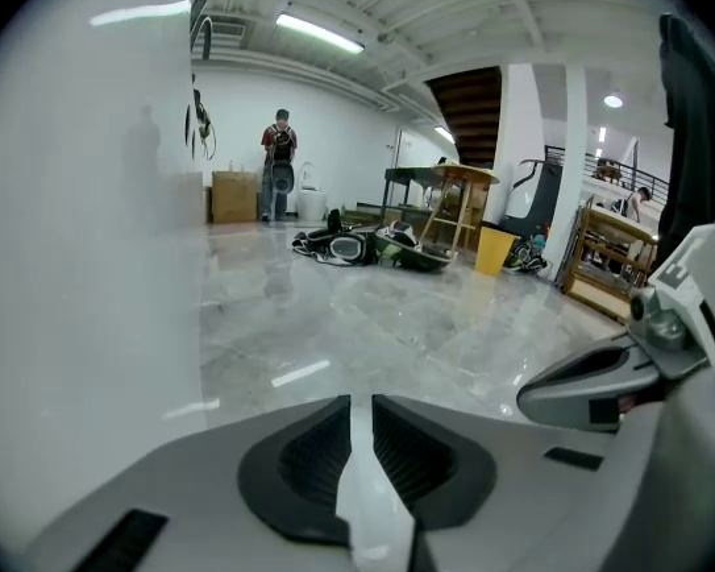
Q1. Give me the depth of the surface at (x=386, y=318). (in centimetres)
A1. ~51.4 centimeters

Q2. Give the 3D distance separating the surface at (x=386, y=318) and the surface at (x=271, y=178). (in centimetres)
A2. ~241.9 centimeters

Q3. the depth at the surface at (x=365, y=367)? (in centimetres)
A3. ~34.4 centimeters

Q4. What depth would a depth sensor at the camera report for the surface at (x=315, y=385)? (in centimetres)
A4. ~29.2 centimeters

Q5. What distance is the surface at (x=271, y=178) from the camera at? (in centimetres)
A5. ~216.0 centimeters

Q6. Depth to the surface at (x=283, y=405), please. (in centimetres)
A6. ~25.0 centimeters

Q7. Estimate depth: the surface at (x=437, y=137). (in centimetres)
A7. ~378.0 centimeters

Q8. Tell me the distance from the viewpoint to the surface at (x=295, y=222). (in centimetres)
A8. ~233.0 centimeters

